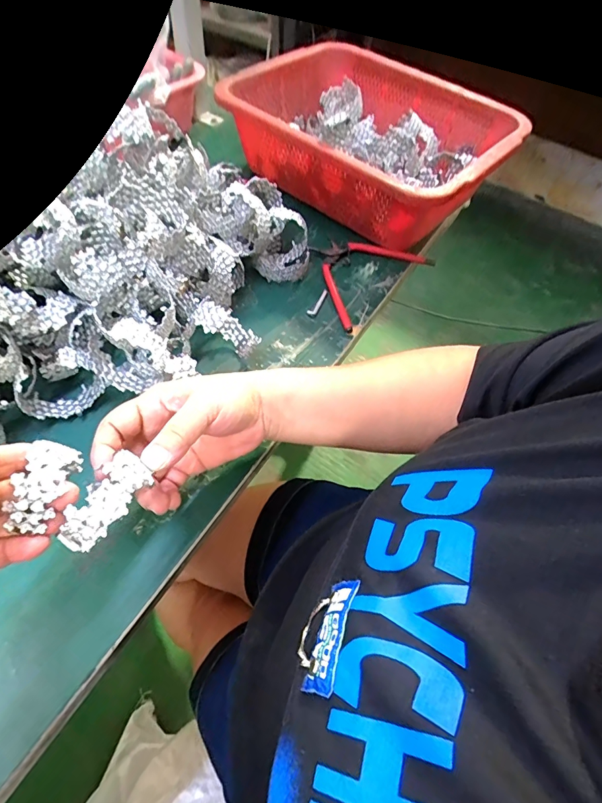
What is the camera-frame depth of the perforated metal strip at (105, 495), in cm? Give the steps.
Opposite edges: (141, 461), (64, 546)
Actual span across the line of sight: about 6.2 cm
Apparent span = sqrt((141 - 64)^2 + (546 - 461)^2) = 115 px
Focal length: about 410 px
Depth = focal length * actual span / apparent span = 410 * 6.2 / 115 = 22.1 cm
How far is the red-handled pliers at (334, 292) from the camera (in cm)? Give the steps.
Opposite edges: (322, 265), (434, 265)
Actual span across the line of sight: about 13.2 cm
Apparent span = 434 - 322 = 112 px
Depth = focal length * actual span / apparent span = 410 * 13.2 / 112 = 48.3 cm
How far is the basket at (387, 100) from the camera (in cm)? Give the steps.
Opposite edges: (216, 84), (475, 190)
Actual span across the line of sight: about 36.7 cm
Apparent span = sqrt((475 - 216)^2 + (190 - 84)^2) = 280 px
Depth = focal length * actual span / apparent span = 410 * 36.7 / 280 = 53.7 cm
